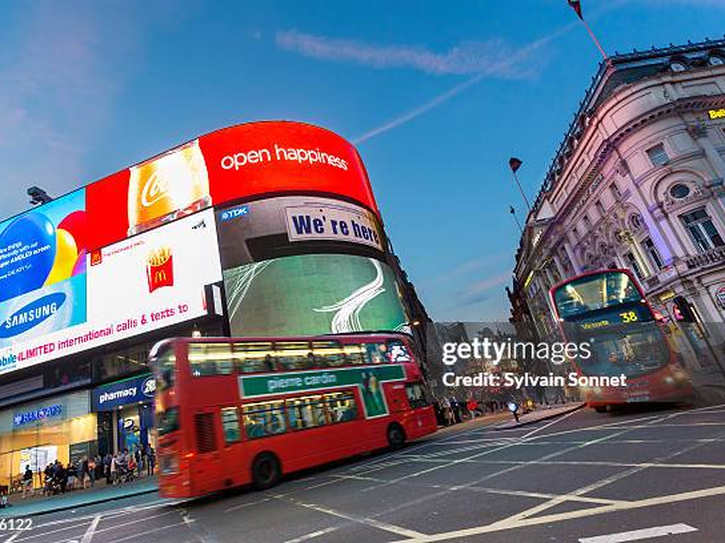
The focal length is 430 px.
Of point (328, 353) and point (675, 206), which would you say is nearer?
point (328, 353)

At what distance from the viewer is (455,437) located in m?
18.5

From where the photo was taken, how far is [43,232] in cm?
3518

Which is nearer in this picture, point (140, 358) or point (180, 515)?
point (180, 515)

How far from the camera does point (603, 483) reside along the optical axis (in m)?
6.25

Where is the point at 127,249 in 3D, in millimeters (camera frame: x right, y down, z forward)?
(-17581, -1643, 31529)

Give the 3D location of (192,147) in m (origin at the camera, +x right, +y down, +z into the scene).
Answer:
(-13.76, -10.07, 34.26)

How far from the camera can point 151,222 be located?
3202 cm

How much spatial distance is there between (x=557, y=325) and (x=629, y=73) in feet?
98.9

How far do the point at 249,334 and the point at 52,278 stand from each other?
1773 cm

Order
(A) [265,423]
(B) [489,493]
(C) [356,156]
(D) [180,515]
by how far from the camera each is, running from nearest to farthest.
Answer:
(B) [489,493] → (D) [180,515] → (A) [265,423] → (C) [356,156]

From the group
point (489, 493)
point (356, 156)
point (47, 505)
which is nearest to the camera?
point (489, 493)

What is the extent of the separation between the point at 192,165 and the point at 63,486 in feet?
75.2

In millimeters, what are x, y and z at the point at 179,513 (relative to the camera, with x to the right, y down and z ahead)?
(-4578, 6030, 10563)

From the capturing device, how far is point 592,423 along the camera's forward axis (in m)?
14.3

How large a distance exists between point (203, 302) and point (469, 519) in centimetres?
2547

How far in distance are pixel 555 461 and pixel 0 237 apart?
46.0 metres

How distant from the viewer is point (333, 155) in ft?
123

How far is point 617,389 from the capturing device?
47.6ft

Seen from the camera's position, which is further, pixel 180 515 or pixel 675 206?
pixel 675 206

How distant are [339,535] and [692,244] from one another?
3396 centimetres

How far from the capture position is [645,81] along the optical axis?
3316 centimetres

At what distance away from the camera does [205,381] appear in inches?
470
